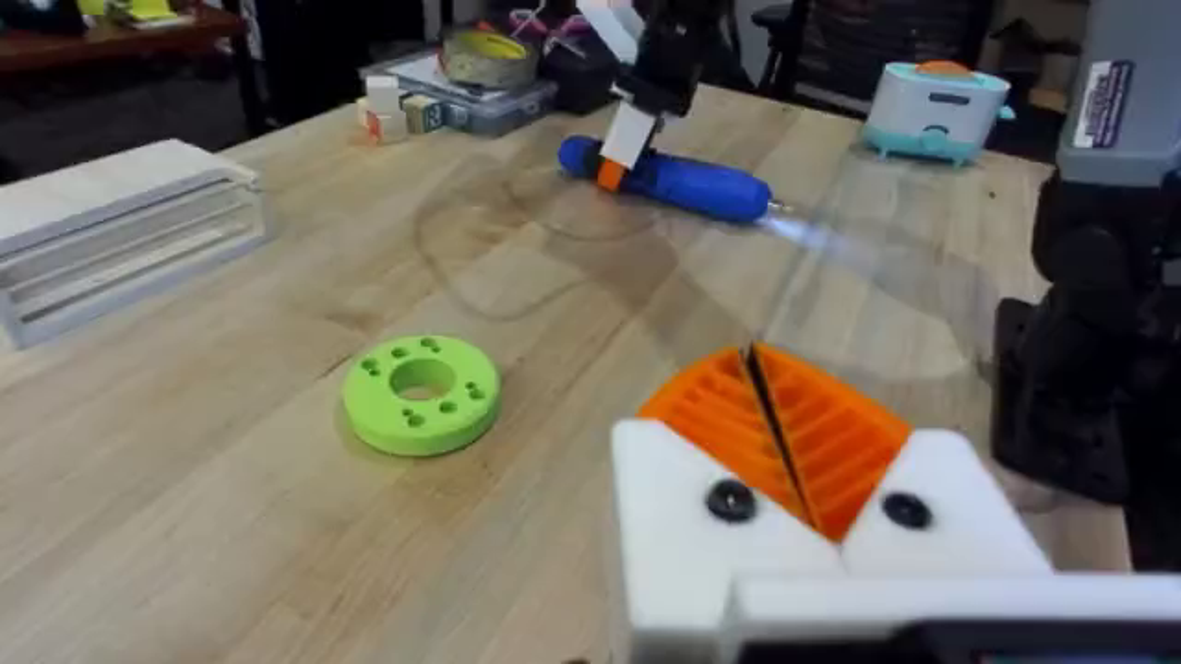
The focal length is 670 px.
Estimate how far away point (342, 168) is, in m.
0.641
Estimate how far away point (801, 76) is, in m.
1.678
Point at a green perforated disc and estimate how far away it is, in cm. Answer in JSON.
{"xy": [425, 380], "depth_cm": 40.6}
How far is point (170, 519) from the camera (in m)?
0.323
